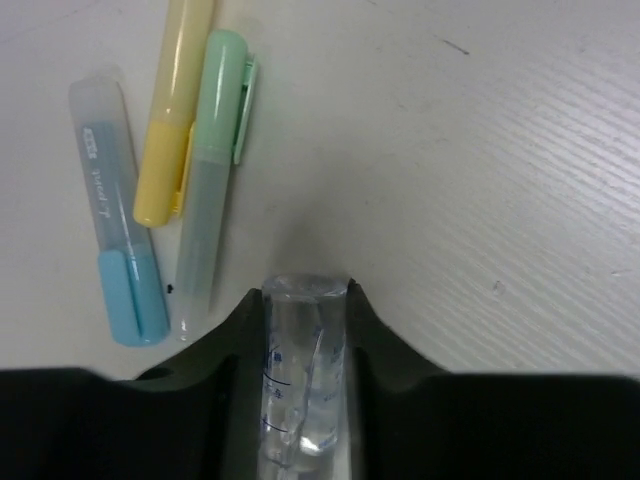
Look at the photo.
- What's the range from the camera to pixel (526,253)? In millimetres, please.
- 133 millimetres
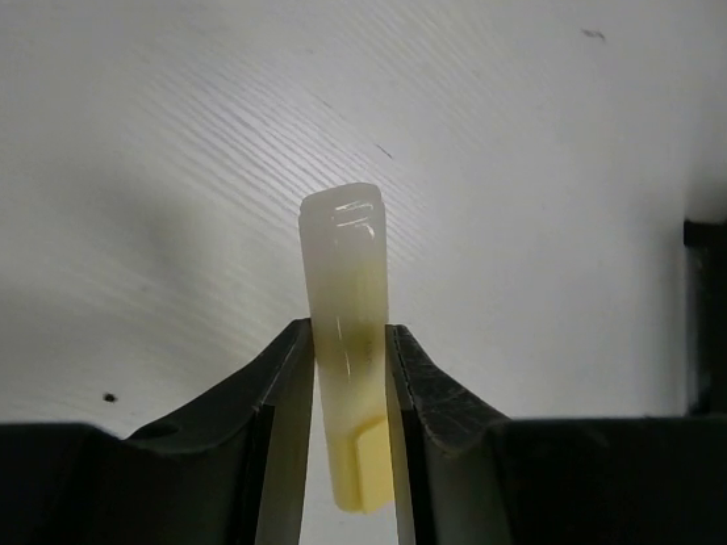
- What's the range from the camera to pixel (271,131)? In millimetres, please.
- 198 millimetres
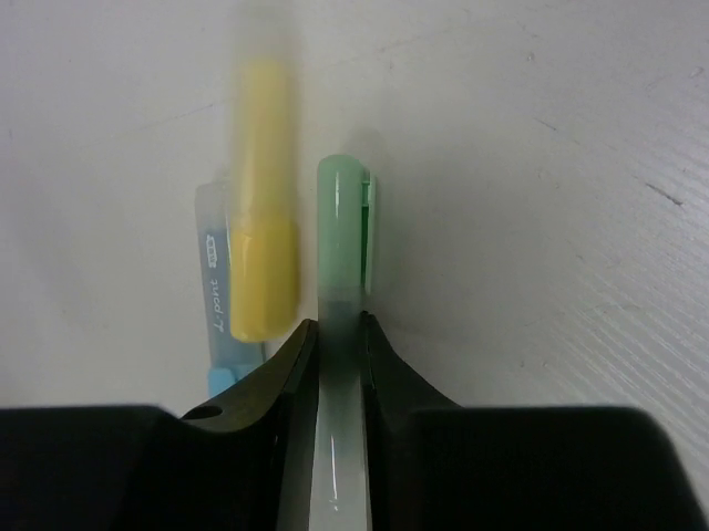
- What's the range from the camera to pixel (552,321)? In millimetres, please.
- 125 millimetres
